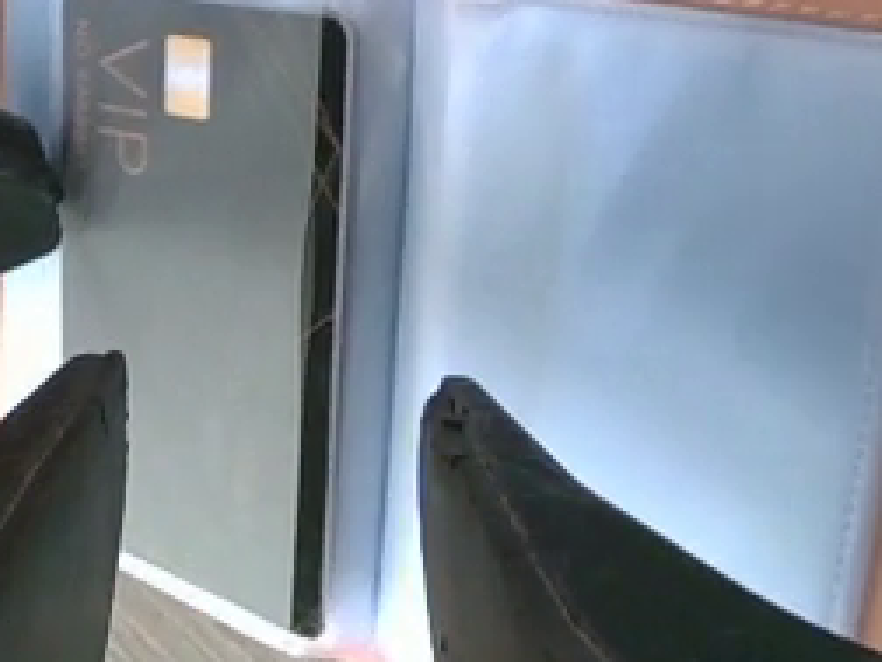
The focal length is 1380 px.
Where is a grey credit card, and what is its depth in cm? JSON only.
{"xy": [204, 106], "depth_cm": 19.0}
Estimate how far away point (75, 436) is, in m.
0.119
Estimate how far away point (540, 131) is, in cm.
16.0
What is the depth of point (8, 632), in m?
0.088
